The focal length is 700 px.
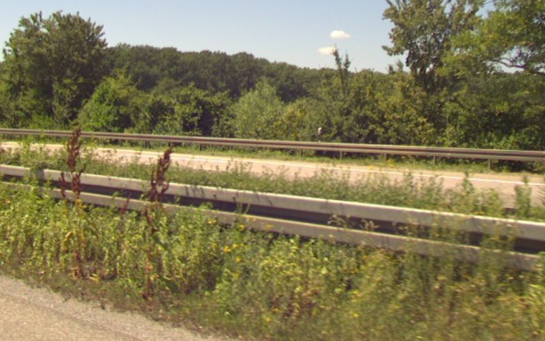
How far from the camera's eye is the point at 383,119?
95.7 ft

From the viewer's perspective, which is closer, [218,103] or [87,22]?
[218,103]

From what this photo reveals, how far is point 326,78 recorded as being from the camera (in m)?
31.2

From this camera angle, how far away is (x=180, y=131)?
37.2 metres

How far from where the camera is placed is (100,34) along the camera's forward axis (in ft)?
143

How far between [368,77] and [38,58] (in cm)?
2579

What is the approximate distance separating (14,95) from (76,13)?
773 centimetres

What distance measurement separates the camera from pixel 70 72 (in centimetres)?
4398

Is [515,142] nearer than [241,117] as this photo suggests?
Yes

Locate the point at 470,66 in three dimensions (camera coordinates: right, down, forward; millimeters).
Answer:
(7041, -3663, 25499)

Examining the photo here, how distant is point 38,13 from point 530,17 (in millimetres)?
32629

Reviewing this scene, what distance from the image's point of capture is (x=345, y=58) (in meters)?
29.9

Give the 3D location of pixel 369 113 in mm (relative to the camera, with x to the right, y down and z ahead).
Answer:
(3885, -2284, 28888)

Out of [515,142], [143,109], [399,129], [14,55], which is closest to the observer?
[515,142]

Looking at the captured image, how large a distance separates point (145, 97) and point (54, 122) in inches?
297

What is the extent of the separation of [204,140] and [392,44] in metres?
9.69

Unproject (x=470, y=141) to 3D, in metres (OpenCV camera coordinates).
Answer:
(7.28, -1.10, 26.75)

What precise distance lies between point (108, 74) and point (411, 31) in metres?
21.2

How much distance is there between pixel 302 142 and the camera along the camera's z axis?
1131 inches

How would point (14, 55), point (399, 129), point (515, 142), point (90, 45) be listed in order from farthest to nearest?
point (14, 55), point (90, 45), point (399, 129), point (515, 142)

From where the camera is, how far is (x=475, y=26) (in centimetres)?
3081

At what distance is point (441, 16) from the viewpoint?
3104 centimetres

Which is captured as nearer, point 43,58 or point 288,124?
point 288,124
